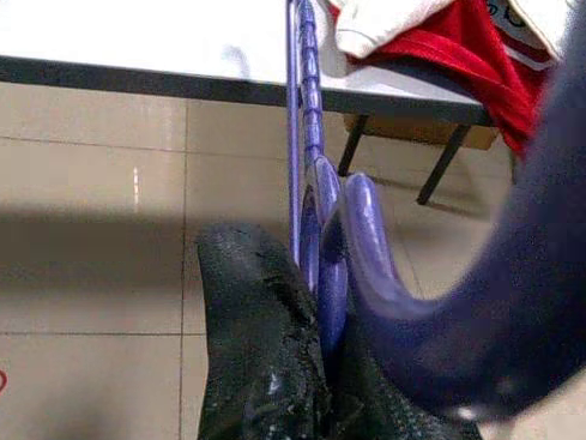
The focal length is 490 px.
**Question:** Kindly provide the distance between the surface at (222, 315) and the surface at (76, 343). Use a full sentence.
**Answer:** In the real scene, the surface at (222, 315) and the surface at (76, 343) are separated by 93 centimetres, point to point.

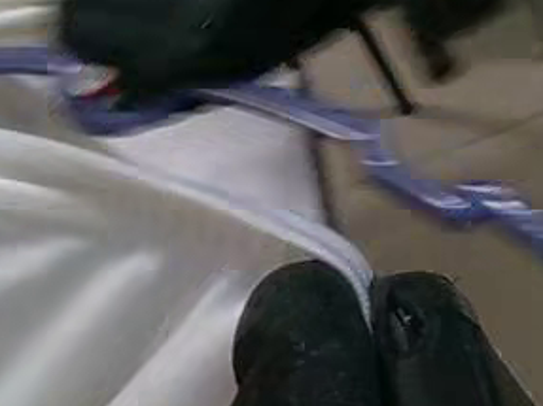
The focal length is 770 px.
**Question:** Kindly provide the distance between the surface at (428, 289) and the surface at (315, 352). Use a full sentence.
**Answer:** In the real scene, the surface at (428, 289) and the surface at (315, 352) are separated by 2 centimetres, point to point.

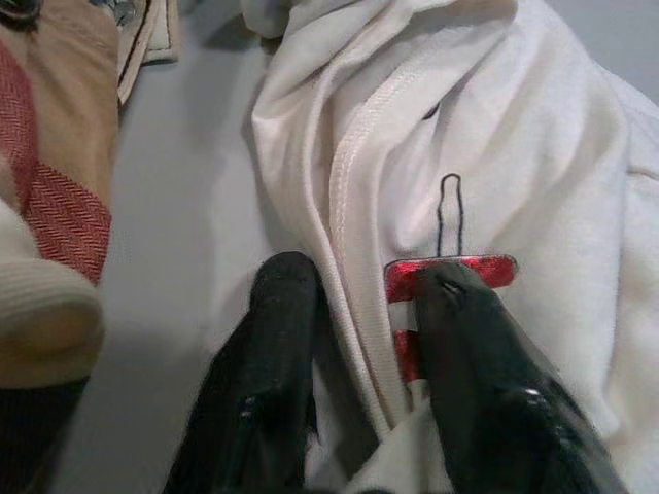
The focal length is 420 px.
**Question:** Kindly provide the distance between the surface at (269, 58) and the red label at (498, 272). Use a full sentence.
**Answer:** In the real scene, the surface at (269, 58) and the red label at (498, 272) are separated by 13 centimetres, point to point.

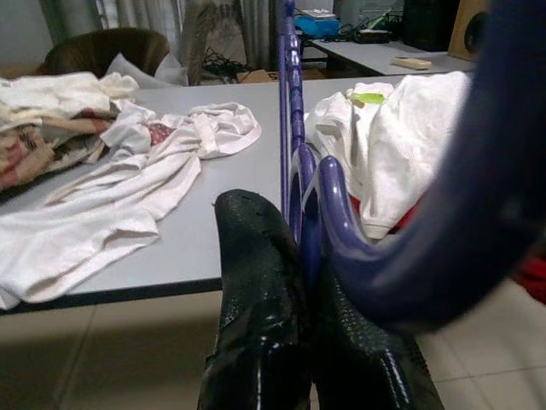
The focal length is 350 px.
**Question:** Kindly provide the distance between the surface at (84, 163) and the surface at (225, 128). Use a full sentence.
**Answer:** In the real scene, the surface at (84, 163) and the surface at (225, 128) are separated by 22 centimetres, point to point.

